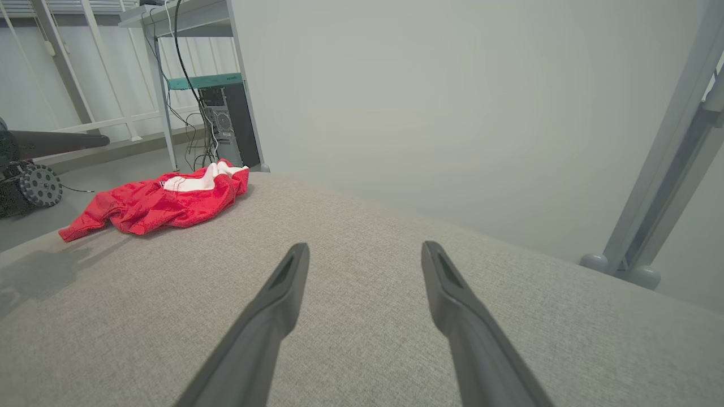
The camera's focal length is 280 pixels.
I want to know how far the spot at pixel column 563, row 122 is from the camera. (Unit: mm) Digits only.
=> 443
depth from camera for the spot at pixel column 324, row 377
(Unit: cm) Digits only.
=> 16.6
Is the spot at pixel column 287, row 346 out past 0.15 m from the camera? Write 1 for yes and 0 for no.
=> 1
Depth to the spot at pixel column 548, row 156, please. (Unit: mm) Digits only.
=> 474
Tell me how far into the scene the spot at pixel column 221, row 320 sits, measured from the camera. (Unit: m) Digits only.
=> 0.207
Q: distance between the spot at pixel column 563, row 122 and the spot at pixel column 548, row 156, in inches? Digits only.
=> 2.3
